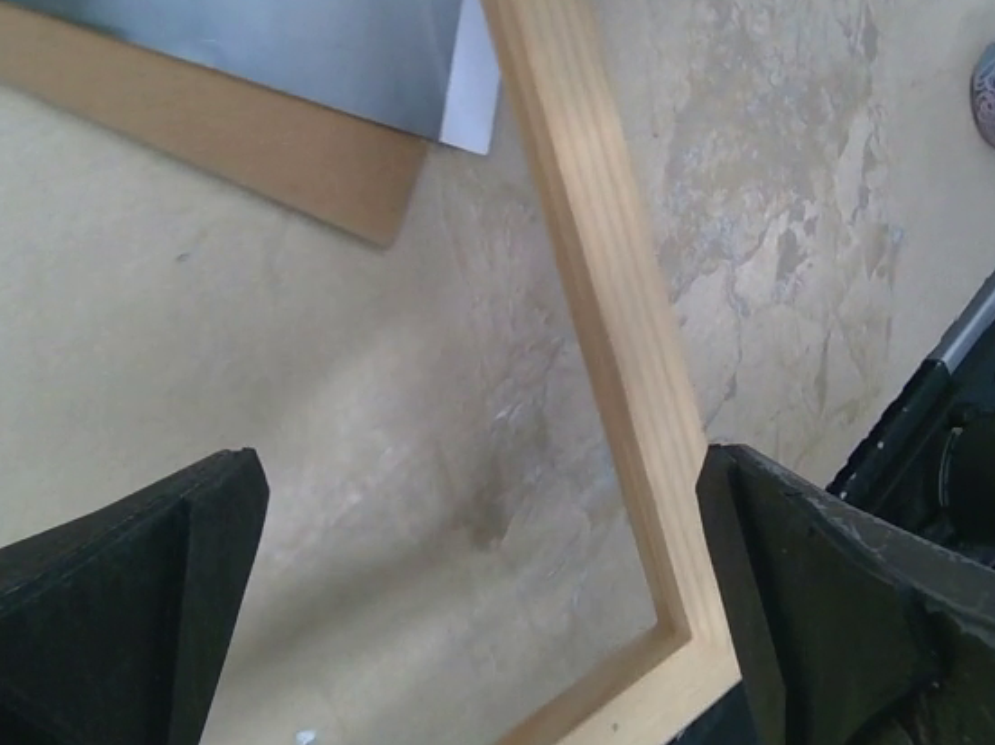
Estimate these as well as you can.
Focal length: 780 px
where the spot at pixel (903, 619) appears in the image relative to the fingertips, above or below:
below
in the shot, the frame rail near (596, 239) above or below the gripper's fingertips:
above
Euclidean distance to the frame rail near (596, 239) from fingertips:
5.9 cm
